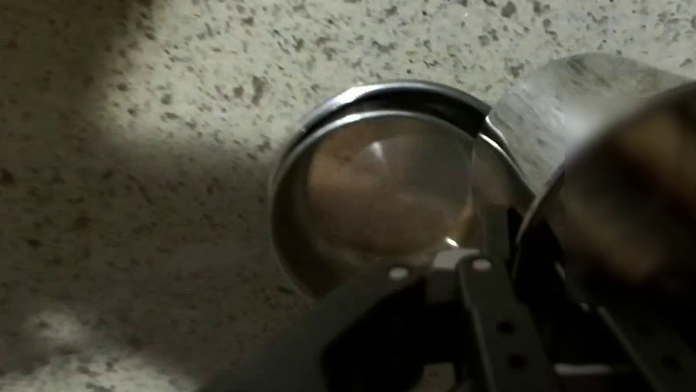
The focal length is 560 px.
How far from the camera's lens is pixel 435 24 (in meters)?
0.253

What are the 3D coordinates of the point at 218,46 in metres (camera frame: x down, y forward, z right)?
(-0.069, 0.263, -0.059)

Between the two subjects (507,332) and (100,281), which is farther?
(100,281)

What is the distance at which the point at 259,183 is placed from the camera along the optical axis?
29.4 centimetres

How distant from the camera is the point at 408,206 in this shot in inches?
11.50

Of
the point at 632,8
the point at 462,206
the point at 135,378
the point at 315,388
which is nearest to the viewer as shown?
the point at 315,388

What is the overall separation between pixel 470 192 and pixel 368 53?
8.8 centimetres

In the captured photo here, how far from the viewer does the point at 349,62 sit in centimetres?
26.3

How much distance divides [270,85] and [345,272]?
10.3cm

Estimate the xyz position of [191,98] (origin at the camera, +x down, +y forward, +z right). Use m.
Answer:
(-0.047, 0.275, -0.074)

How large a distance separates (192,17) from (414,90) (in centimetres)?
10.5

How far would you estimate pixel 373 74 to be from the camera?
266 millimetres

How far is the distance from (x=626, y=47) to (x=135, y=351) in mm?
317

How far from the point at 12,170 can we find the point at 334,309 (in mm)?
250

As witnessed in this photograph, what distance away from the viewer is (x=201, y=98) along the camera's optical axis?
0.902ft

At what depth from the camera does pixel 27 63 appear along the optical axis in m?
0.271

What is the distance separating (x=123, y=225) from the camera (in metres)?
0.309

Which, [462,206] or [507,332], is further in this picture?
[462,206]

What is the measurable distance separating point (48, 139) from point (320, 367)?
0.246 metres

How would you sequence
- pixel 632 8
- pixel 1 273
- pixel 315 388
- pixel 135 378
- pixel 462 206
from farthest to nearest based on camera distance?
pixel 135 378 > pixel 1 273 > pixel 462 206 > pixel 632 8 > pixel 315 388

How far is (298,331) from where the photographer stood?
0.105 metres

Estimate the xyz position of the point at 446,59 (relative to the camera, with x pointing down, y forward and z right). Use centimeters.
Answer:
(-6.4, 26.0, 4.7)
